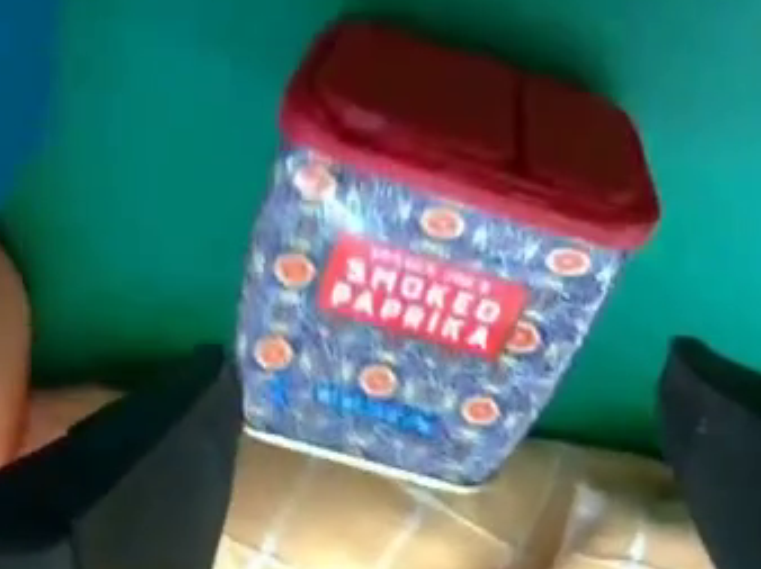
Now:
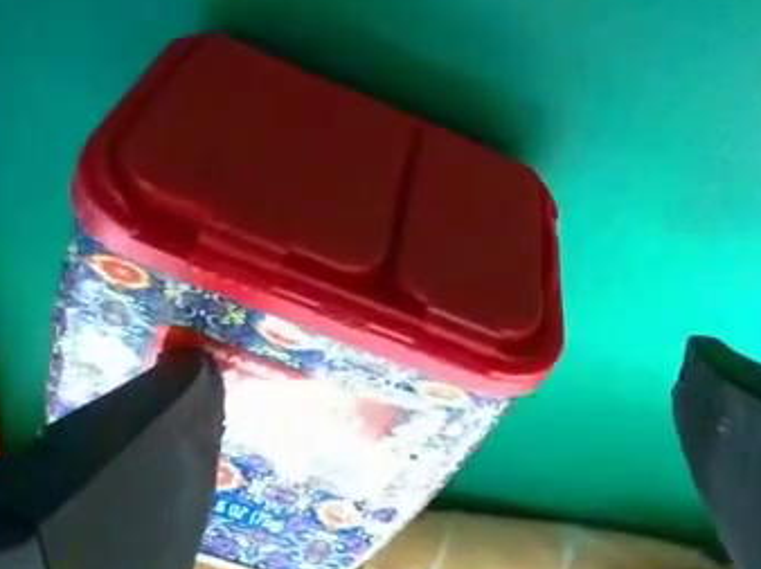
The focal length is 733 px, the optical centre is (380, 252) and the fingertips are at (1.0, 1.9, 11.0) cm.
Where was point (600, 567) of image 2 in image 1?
[583, 476]
